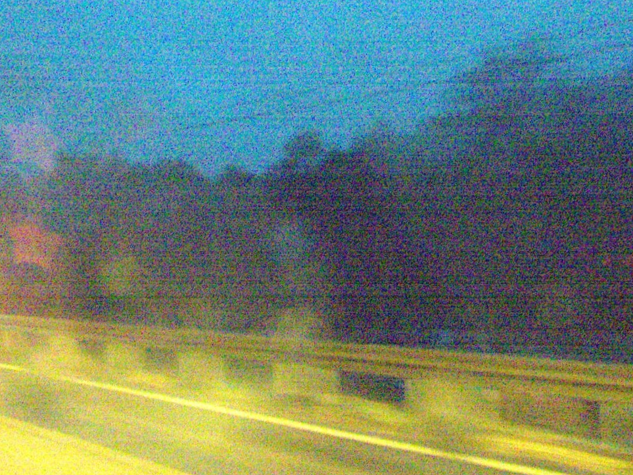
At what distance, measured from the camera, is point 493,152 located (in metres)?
28.5

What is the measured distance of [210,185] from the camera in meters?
64.1

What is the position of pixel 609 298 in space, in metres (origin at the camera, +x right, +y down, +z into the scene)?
(14.06, 2.85, 31.06)

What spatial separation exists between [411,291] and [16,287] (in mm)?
32893

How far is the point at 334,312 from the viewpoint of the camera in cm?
5551

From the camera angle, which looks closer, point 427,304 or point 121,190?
point 427,304

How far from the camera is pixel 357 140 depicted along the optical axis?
66254 mm

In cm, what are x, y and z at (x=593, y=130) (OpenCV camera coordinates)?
(1234, -461, 2912)

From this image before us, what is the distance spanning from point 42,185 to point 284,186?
33540 millimetres

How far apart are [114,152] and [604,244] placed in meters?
61.7

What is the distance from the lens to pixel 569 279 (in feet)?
92.6

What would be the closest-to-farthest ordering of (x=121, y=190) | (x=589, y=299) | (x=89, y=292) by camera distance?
(x=589, y=299), (x=89, y=292), (x=121, y=190)

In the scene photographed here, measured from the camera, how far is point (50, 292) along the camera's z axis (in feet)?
147

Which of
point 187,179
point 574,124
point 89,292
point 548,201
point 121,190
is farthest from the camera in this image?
point 121,190

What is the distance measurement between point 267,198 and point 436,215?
35013 millimetres

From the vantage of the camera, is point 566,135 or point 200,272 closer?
point 566,135

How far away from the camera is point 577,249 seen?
1390 inches

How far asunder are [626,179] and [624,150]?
1.86 m

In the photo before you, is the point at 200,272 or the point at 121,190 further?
the point at 121,190

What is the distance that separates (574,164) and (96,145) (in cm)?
6598

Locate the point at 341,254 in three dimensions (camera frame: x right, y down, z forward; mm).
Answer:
(2375, 1594, 62038)

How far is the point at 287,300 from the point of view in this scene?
183ft

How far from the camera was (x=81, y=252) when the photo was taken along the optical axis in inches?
1693
